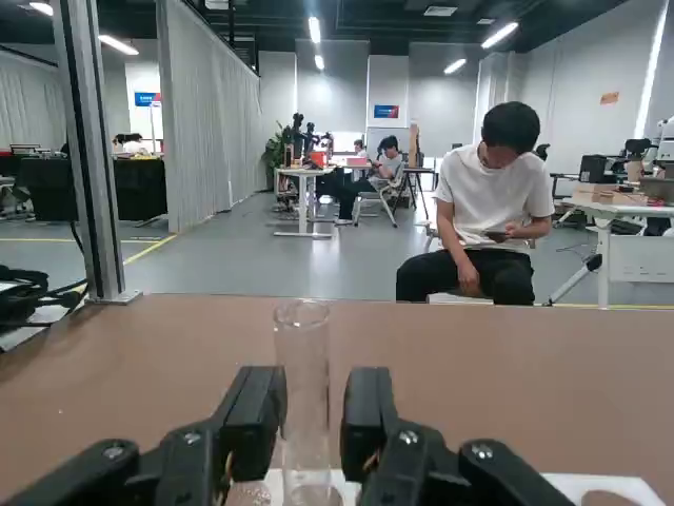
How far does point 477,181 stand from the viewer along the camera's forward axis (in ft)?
5.33

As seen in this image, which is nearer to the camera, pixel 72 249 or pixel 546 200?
pixel 546 200

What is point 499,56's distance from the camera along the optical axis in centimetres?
620.4

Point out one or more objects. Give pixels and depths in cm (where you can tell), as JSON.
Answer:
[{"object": "rack", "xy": [632, 493]}, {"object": "seated person", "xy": [490, 211], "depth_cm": 164.6}, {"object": "upright clear test tube", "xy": [303, 359]}]

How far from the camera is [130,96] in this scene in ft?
20.09

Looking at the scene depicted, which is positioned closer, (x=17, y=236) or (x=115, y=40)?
(x=17, y=236)

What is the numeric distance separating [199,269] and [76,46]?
9.700ft

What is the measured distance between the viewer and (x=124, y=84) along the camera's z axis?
6.10m

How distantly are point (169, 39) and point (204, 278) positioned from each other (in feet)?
8.80

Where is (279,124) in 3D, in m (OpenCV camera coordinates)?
(-1.013, -2.211, 6.792)

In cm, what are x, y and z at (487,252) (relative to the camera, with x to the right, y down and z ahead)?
(59.7, -2.0, 165.4)

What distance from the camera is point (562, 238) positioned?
15.682ft

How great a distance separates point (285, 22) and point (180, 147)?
3.24m

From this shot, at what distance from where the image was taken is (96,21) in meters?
0.53

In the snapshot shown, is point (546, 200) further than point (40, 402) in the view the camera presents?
Yes

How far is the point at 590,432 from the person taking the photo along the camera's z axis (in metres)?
0.35

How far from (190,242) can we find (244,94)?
330.1cm

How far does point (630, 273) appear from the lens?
2.25 m
